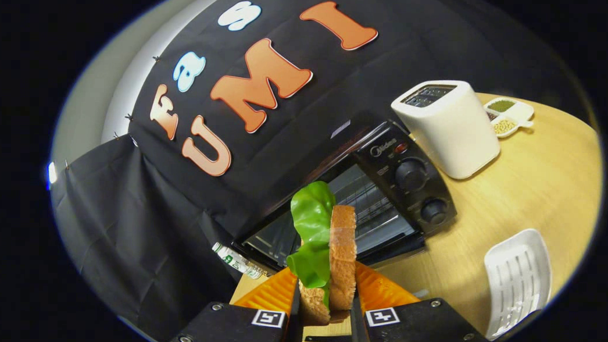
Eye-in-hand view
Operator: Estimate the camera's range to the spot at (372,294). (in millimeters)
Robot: approximately 77 mm
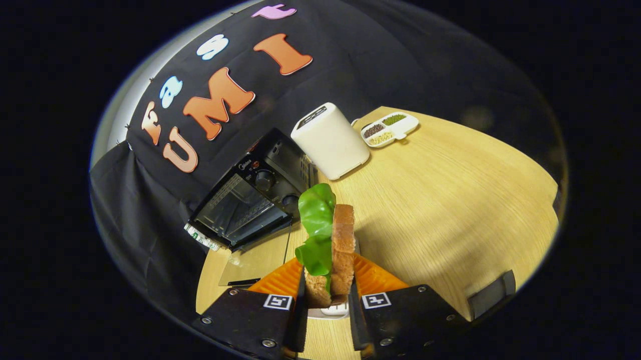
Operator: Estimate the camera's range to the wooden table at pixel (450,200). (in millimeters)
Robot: approximately 167 mm
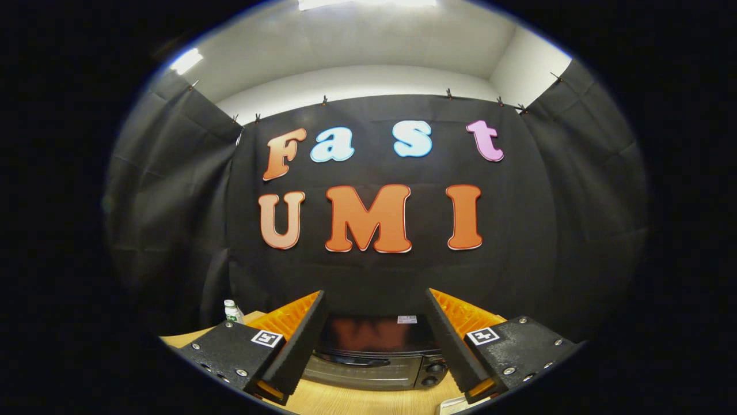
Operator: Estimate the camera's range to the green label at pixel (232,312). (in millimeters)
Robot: approximately 356 mm
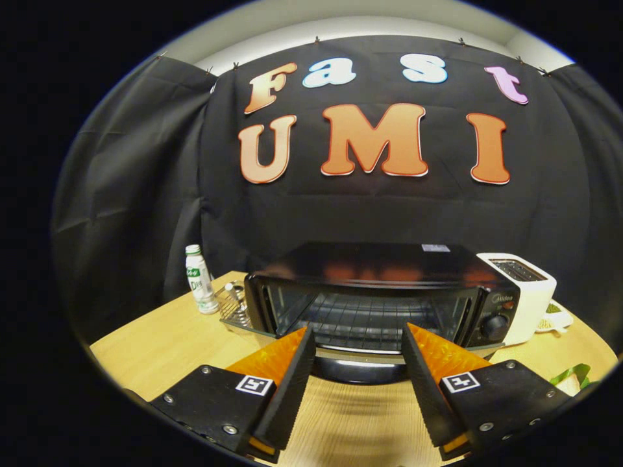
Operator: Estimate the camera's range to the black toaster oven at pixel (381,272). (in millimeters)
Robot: approximately 224 mm
